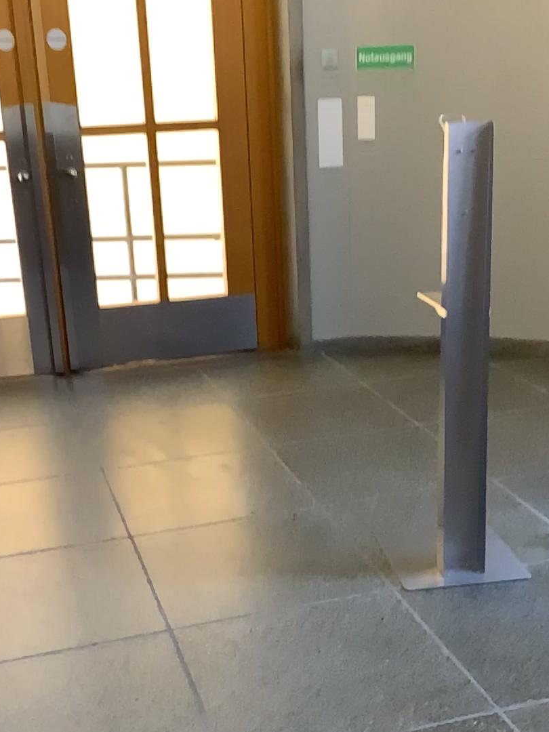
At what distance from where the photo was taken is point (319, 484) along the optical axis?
13.2 ft

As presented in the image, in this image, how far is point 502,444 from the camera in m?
4.29

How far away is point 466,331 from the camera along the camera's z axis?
3151mm

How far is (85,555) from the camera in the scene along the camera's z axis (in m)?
3.53

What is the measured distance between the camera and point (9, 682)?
110 inches

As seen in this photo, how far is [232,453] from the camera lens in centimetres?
437

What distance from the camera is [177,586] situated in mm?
3301

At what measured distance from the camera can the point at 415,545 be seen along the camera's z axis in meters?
3.51

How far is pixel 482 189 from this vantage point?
3109 millimetres
